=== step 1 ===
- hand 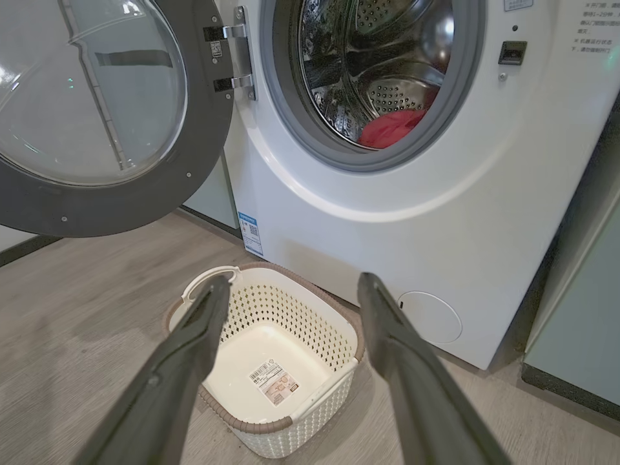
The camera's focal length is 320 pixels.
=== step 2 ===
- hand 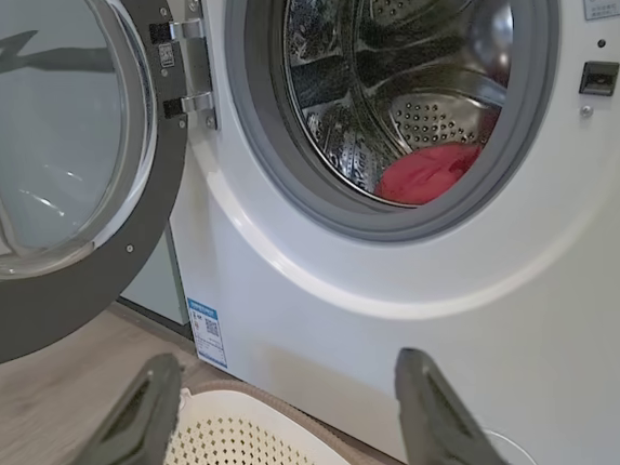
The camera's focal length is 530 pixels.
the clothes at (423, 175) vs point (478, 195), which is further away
the clothes at (423, 175)
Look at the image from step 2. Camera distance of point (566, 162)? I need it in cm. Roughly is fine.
42cm
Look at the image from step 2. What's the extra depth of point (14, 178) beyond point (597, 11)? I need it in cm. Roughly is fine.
13cm
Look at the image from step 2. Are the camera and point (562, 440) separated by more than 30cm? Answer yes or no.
yes
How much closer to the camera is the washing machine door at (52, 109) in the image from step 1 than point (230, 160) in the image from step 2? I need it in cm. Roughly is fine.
26cm
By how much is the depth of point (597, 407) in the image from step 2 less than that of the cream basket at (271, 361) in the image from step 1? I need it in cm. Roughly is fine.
11cm
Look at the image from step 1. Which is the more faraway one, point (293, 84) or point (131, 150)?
point (293, 84)
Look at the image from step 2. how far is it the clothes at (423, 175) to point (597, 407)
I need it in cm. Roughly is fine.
33cm
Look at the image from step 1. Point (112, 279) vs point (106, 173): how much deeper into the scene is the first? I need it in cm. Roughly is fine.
35cm
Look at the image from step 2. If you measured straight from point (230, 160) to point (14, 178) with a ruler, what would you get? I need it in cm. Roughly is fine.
24cm
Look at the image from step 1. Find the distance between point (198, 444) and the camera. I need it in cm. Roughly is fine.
46cm
